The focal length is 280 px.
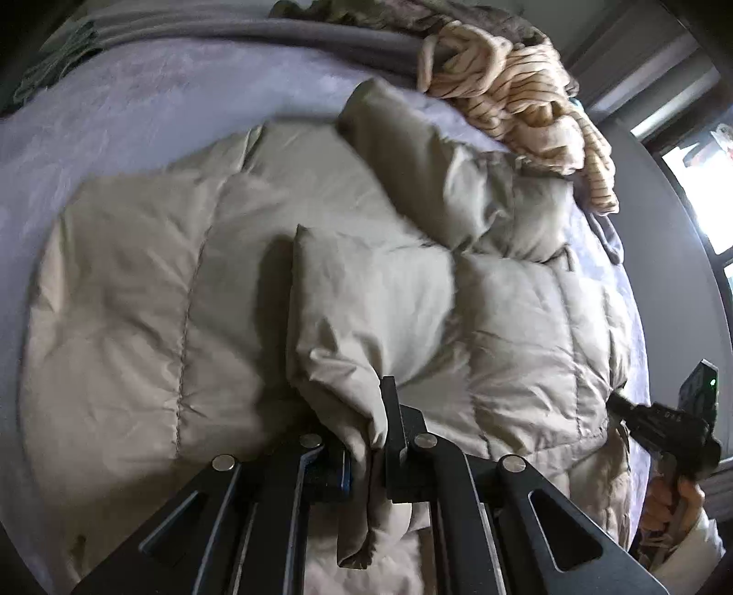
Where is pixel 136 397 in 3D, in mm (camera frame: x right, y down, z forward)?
(-86, 33, 75)

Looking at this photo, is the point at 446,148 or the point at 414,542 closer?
the point at 414,542

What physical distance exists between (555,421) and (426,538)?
3.97 inches

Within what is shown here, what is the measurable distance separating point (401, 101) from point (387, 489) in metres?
0.218

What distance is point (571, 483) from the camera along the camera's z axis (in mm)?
135

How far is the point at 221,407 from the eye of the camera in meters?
0.093

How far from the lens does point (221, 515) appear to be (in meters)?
0.048

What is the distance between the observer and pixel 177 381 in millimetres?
87

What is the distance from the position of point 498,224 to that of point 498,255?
2.4 centimetres

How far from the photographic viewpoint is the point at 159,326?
0.288 ft

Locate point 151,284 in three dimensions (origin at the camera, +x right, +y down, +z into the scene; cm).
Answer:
(-8.7, -1.0, 8.9)

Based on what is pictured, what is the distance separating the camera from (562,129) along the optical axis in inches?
13.29

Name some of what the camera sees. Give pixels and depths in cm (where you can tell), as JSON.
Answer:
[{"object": "beige quilted puffer jacket", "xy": [183, 284], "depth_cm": 9.9}, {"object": "grey bolster", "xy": [228, 32]}, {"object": "window", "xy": [701, 182]}, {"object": "crumpled cream striped garment", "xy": [517, 87]}, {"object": "lavender bed cover", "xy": [114, 114]}]

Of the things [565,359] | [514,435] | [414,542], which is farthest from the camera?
[565,359]

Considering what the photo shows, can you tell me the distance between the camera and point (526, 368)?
139 mm

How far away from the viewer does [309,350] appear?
0.092 m

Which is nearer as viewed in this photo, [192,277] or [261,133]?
[192,277]

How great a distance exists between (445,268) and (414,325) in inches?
1.74
